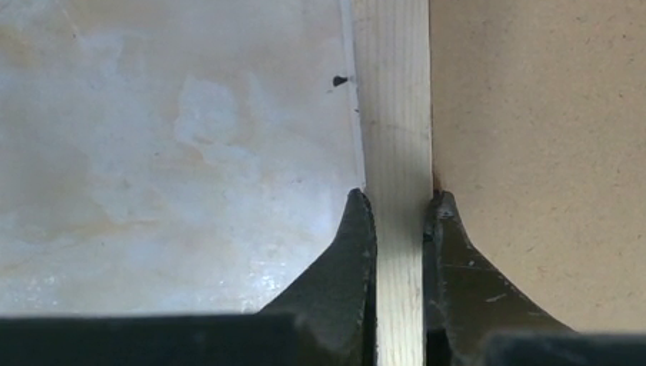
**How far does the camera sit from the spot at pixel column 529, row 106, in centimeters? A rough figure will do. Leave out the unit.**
14

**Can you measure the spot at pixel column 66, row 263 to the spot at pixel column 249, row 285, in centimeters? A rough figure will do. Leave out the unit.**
5

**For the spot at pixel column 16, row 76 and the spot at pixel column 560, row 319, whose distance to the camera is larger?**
spot at pixel column 560, row 319

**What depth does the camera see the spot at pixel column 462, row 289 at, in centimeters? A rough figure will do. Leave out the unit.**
9

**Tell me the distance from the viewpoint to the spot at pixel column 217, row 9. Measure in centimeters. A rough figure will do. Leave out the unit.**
13

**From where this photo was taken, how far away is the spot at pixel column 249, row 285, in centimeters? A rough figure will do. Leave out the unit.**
18

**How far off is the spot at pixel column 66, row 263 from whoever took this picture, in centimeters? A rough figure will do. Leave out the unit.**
17

